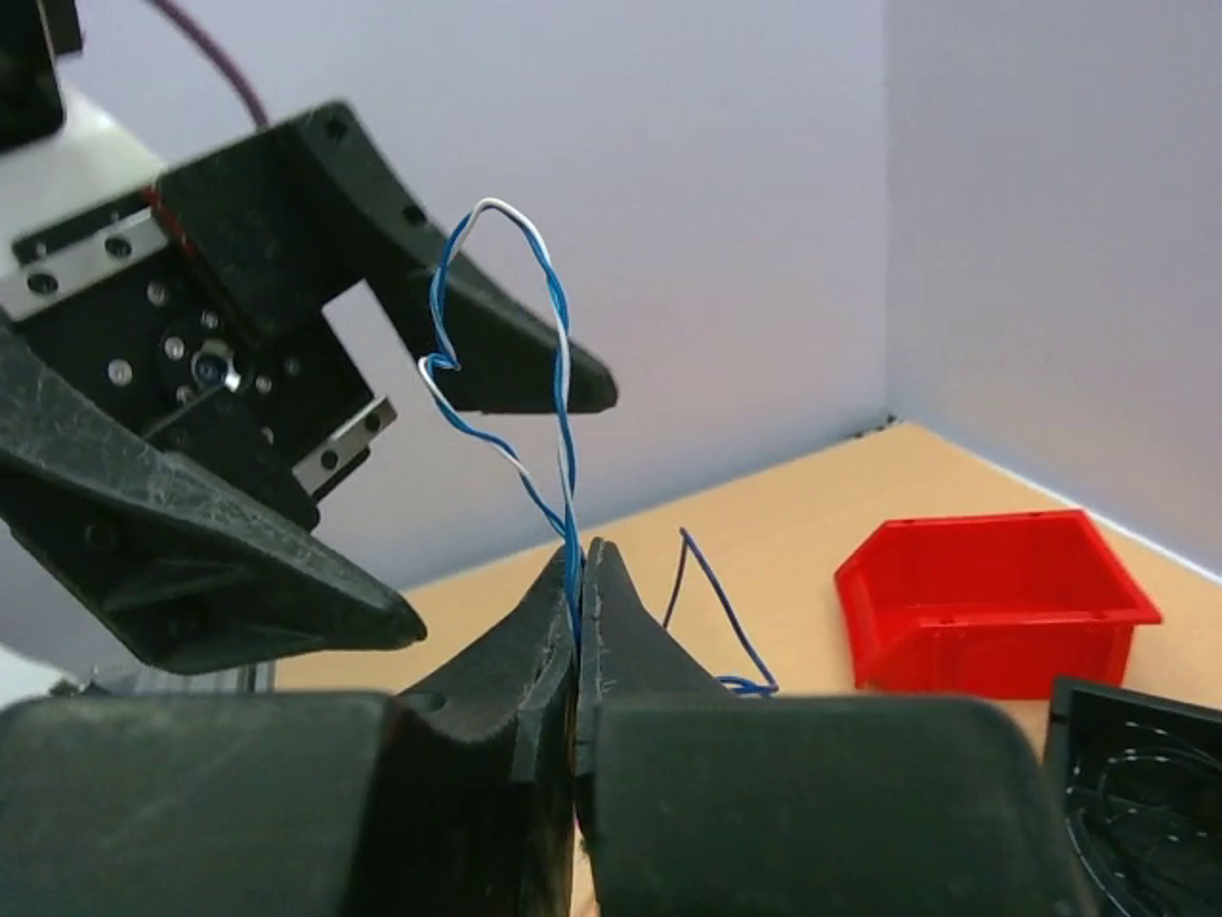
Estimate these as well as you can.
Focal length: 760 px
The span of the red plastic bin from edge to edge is 0.130 m.
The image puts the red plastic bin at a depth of 0.563 m.
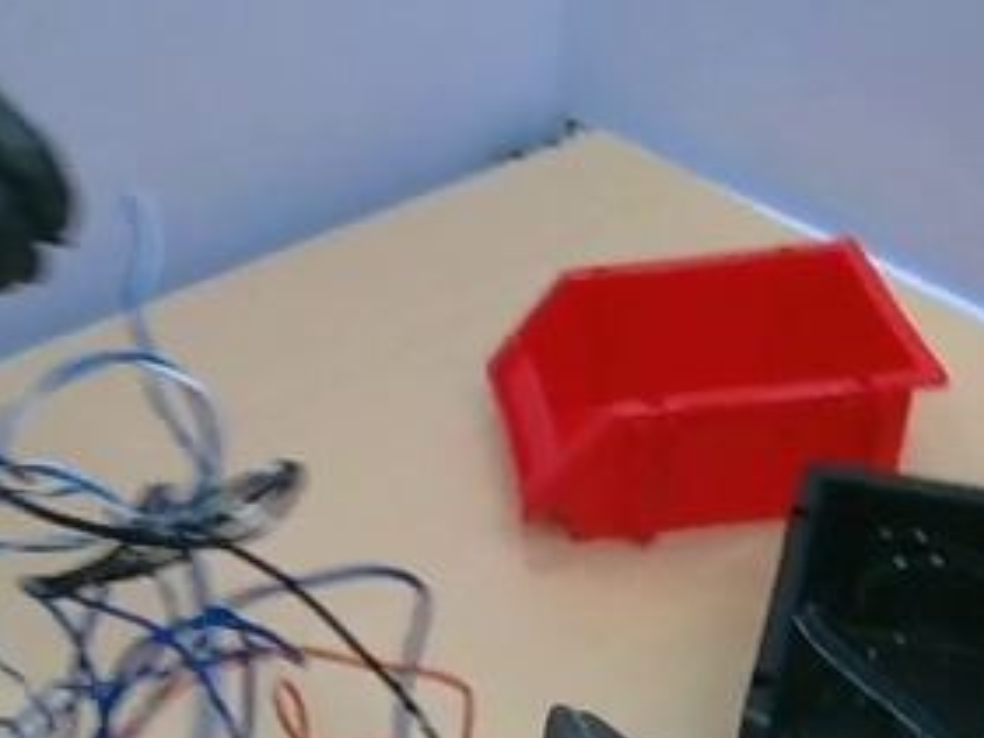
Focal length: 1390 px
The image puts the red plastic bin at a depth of 0.572 m.
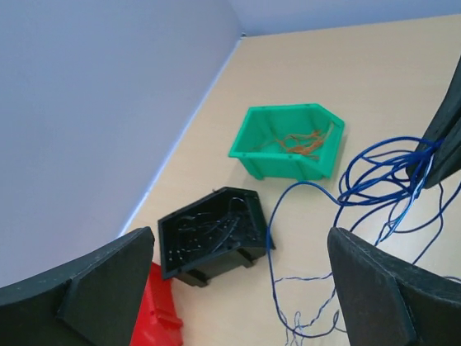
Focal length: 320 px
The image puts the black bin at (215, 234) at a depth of 0.559 m.
